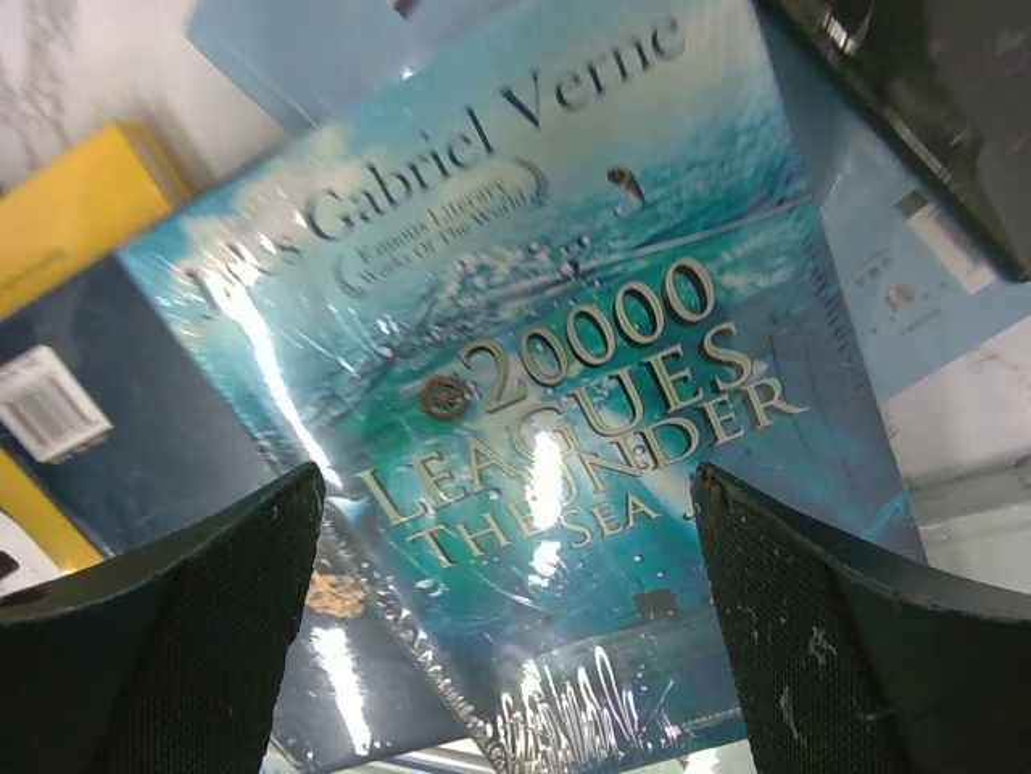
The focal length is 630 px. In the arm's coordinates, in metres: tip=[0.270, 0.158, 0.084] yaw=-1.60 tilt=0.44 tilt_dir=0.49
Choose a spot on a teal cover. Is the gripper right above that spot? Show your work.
Teal cover: at (532, 323)
Where the gripper would land: (520, 435)
Gap right in the picture ≈ 0.002 m
Gap up in the picture ≈ 0.031 m
Picture right, in the arm's axes = (cos(yaw), sin(yaw)) = (cos(-1.60), sin(-1.60)) = (-0.029, -1.000)
Picture up, in the arm's axes = (-sin(yaw), cos(yaw)) = (1.000, -0.029)
Move = gap right * picture right + gap up * picture up = 0.002 * (-0.029, -1.000) + 0.031 * (1.000, -0.029) = (0.031, -0.003) m
New position = tip + move = (0.270, 0.158) + (0.031, -0.003) = (0.301, 0.155) m
Length of the move = sqrt(0.031^2 + (-0.003)^2) = 0.031 m
Lined up (within 0.02 m)? 0.031 >= 0.02, so no
